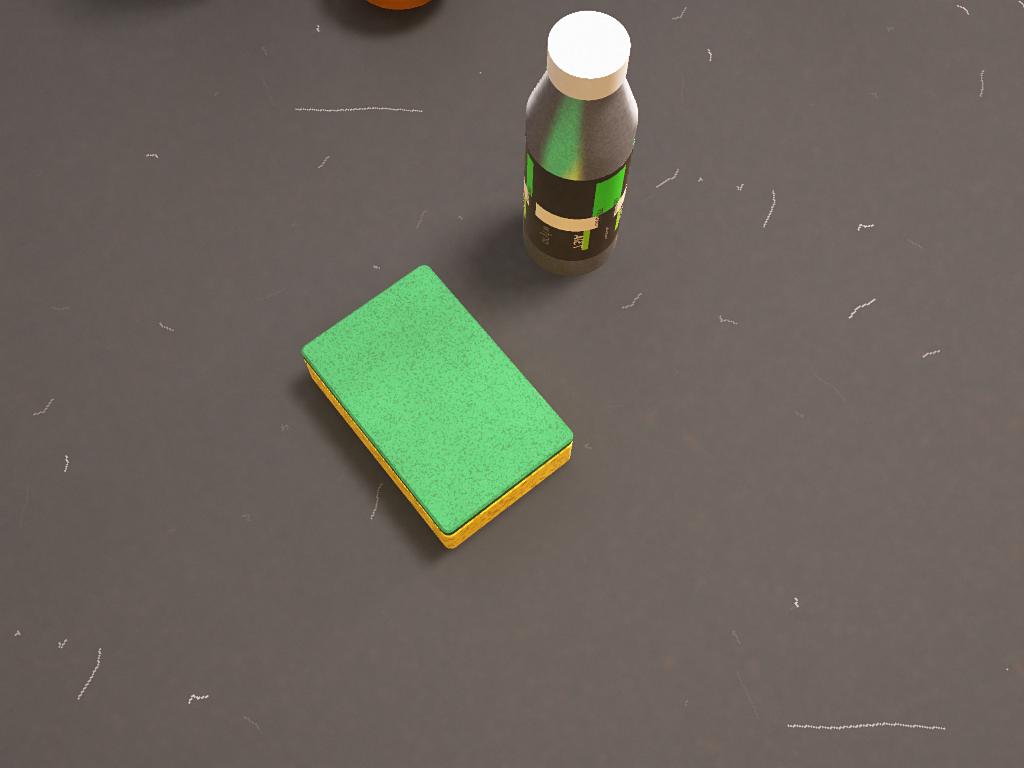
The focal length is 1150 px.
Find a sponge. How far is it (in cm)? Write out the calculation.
Pixel: (438, 405)
Opposite edges: (363, 305), (516, 499)
Size in pixels = sqrt((516 - 363)^2 + (499 - 305)^2) = 247 px
Physical size ≈ 10.7 cm
Distance = focal length * physical size / size in pixels = 1150 * 10.7 / 247 = 49.8 cm
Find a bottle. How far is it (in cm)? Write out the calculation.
Pixel: (578, 145)
Opposite edges: (525, 141), (633, 145)
Size in pixels = sqrt((633 - 525)^2 + (145 - 141)^2) = 108 px
Physical size ≈ 4.3 cm
Distance = focal length * physical size / size in pixels = 1150 * 4.3 / 108 = 45.8 cm
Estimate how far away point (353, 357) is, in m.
0.490
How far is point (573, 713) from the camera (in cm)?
46.3
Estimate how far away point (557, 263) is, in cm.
52.8
